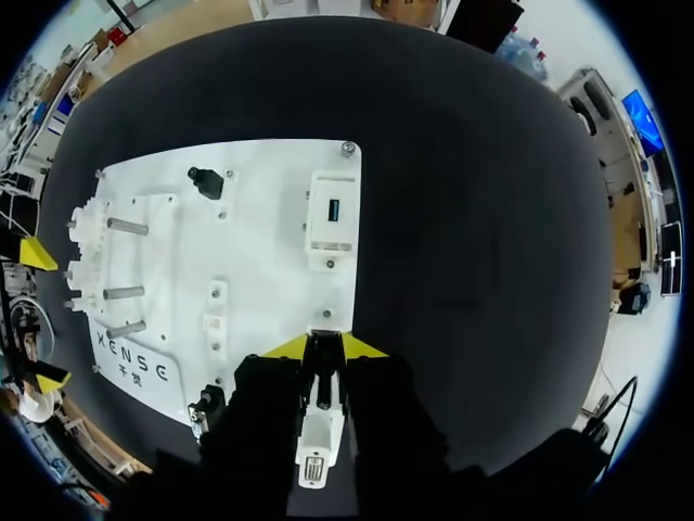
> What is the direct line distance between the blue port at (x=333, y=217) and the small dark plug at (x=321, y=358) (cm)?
7
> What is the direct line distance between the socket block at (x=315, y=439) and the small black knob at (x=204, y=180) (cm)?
15
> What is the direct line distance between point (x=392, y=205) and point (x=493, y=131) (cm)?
14
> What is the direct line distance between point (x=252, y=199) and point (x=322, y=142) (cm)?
6
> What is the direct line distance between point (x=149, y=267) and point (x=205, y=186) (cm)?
9
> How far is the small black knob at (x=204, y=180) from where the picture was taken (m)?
0.11
